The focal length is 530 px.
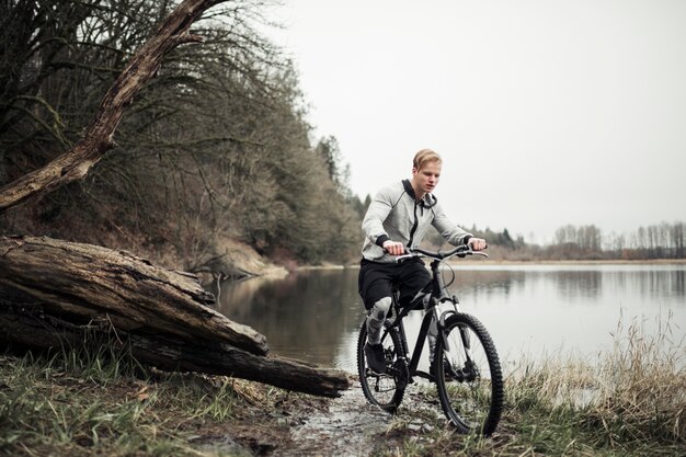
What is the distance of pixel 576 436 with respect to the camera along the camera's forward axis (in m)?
3.75

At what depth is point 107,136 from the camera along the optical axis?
5.28 meters

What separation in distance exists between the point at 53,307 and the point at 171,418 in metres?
1.46

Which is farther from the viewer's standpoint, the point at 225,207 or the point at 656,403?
the point at 225,207

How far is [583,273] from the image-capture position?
42.7 m

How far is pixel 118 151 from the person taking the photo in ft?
39.2

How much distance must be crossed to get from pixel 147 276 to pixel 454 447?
248 cm

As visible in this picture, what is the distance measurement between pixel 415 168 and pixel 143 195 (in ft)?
36.4

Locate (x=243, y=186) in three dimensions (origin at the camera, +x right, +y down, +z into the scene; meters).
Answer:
(-3.68, -1.54, 19.70)

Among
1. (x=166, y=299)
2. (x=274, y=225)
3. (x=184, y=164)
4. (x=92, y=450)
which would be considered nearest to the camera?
(x=92, y=450)

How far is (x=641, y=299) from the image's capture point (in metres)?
19.4

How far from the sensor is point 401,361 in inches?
174

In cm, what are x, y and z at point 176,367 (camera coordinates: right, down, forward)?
(-127, 106, 405)

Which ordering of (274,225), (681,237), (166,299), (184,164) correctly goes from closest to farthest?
(166,299)
(184,164)
(274,225)
(681,237)

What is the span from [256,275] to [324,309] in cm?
1845

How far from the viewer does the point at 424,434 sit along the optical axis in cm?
374

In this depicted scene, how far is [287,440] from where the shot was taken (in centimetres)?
351

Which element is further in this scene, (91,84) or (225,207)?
(225,207)

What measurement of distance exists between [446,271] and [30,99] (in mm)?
32307

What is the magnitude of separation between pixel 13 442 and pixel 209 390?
5.65 feet

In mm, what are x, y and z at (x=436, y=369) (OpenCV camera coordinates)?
(693, 1045, 3932)

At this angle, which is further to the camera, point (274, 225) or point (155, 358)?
point (274, 225)

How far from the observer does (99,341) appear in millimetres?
4039
